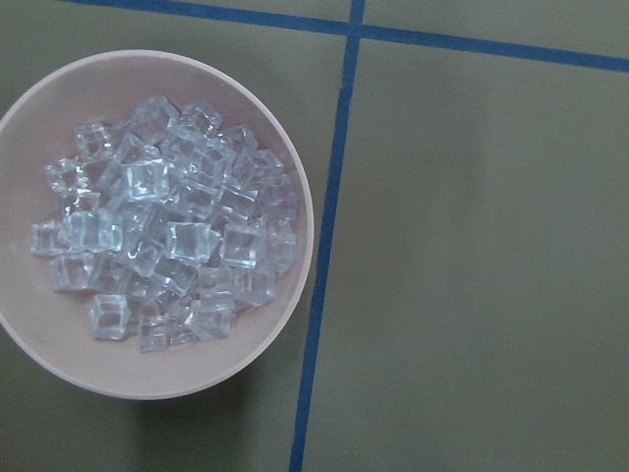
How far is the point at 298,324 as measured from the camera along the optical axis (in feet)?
1.180

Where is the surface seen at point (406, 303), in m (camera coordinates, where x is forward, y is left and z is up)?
(0.357, -0.071, -0.054)

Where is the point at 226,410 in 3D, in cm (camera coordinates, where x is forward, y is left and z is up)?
(36.3, 7.1, -14.1)

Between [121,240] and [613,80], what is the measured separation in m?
0.377

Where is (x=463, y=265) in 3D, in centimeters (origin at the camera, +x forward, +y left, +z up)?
(35.5, -11.5, -2.5)

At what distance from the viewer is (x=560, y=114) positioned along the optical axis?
0.347 meters

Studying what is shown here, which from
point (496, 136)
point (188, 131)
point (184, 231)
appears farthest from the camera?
point (496, 136)

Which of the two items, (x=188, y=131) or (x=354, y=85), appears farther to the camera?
(x=354, y=85)

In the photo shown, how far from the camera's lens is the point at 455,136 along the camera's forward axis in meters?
0.350

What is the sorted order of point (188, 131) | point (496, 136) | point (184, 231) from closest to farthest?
point (184, 231)
point (188, 131)
point (496, 136)

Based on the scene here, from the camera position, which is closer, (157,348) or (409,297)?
(157,348)

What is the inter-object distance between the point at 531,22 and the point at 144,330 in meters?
0.364

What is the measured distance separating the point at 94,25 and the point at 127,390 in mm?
277

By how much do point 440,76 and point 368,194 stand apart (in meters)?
0.105

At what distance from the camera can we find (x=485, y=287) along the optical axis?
355 mm

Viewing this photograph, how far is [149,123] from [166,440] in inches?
9.75

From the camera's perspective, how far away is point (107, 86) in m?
0.283

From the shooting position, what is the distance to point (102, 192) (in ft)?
1.023

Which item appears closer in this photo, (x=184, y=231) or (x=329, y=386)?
(x=184, y=231)

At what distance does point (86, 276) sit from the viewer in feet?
1.014

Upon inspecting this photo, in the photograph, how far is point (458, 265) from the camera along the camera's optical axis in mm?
355

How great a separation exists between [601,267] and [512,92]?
152 mm

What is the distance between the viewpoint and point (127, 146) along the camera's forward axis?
30.3 centimetres
